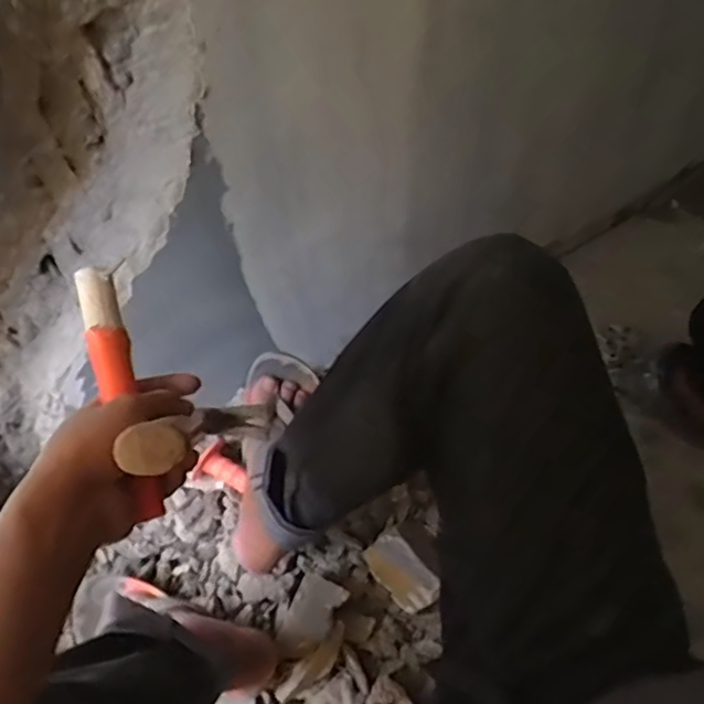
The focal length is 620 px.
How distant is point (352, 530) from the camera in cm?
87.1

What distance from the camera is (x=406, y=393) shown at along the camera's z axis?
0.439 m

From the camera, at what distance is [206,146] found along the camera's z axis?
624 millimetres

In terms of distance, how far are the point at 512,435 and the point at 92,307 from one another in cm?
30.6

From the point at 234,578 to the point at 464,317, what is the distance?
55.6 cm

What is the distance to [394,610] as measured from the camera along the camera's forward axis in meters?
0.825

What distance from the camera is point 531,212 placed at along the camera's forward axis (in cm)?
137.3

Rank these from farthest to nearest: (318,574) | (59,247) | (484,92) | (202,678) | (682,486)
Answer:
(484,92) > (682,486) > (318,574) > (59,247) > (202,678)

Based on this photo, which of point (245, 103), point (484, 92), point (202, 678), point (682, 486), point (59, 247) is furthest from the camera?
point (484, 92)

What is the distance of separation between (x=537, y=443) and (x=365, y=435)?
0.127m

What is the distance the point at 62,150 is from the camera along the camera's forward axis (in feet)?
2.054

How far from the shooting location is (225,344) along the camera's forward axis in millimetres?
900

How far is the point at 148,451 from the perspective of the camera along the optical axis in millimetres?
305

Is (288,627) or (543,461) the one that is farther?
(288,627)

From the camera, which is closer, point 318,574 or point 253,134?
point 253,134

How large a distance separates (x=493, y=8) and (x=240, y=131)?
0.450 metres

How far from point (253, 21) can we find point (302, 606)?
0.651 meters

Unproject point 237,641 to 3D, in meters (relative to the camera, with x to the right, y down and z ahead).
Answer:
(-0.122, 0.309, 0.660)

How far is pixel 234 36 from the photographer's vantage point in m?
0.586

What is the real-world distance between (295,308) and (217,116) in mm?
289

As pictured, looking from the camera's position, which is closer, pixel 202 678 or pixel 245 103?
pixel 202 678

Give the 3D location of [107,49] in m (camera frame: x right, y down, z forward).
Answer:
(-0.228, -0.282, 0.577)

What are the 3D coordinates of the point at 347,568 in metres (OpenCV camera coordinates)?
(-0.007, 0.294, 0.839)
